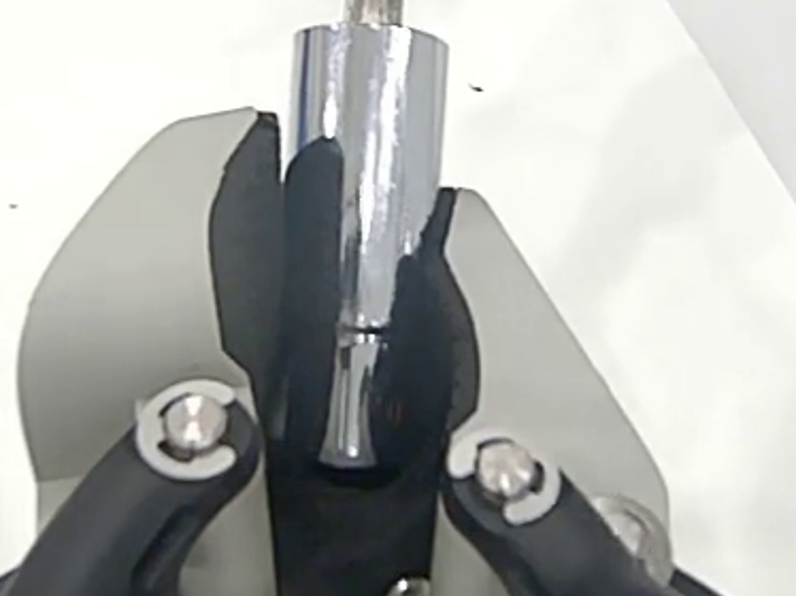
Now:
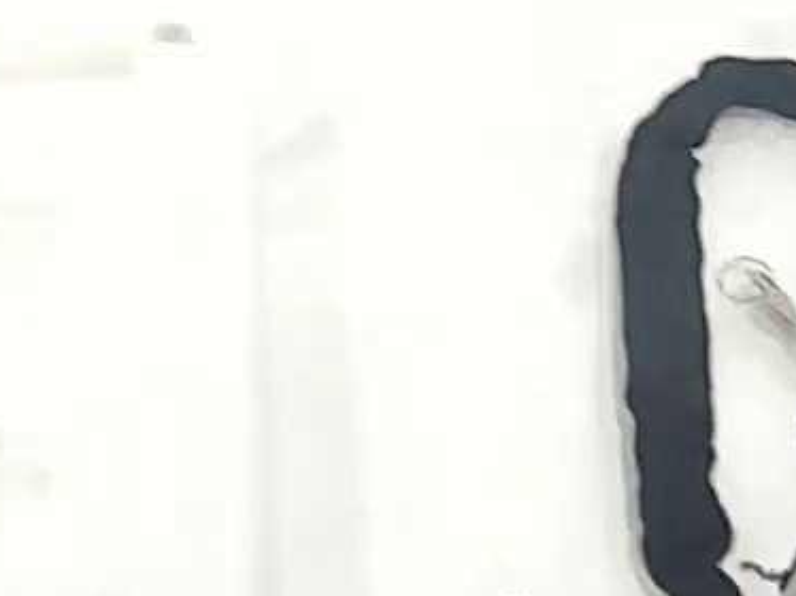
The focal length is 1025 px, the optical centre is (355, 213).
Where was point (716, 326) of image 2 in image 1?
hidden
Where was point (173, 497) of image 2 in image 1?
out of view
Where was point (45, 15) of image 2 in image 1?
out of view
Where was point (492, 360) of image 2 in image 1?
out of view
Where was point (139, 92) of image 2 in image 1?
out of view
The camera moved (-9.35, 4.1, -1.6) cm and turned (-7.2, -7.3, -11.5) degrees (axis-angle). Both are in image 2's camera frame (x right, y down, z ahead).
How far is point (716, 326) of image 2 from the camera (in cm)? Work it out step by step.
In image 1: hidden, so can't triangulate
Depth by eye: about 38.6 cm
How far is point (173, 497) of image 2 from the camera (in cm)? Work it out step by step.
In image 1: out of view, so can't triangulate
Depth by eye: about 32.1 cm
